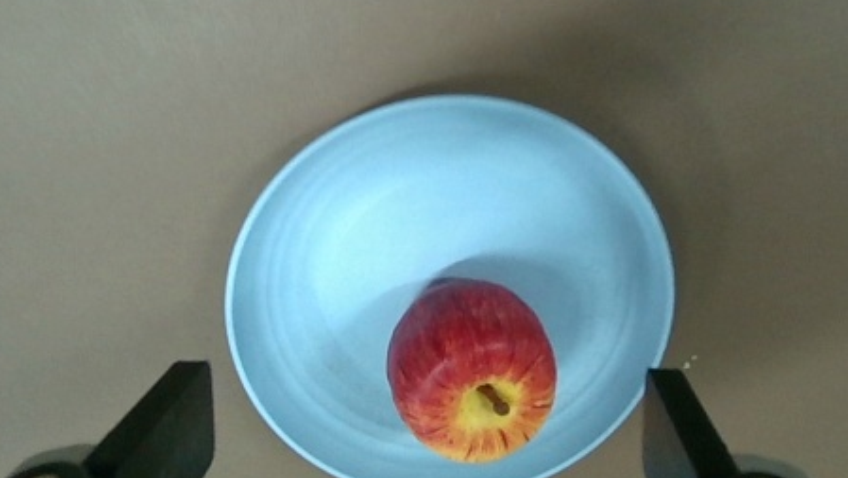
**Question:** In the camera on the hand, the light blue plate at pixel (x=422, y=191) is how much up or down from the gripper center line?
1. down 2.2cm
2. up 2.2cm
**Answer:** 2

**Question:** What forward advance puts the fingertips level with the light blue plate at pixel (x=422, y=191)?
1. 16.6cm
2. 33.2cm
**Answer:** 1

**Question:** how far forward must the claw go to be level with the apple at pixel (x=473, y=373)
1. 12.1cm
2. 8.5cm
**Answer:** 1

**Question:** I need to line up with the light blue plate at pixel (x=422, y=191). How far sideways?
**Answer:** Left 1.4cm.

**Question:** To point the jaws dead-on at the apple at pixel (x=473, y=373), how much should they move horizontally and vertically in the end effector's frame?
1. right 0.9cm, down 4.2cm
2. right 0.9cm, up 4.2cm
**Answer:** 1

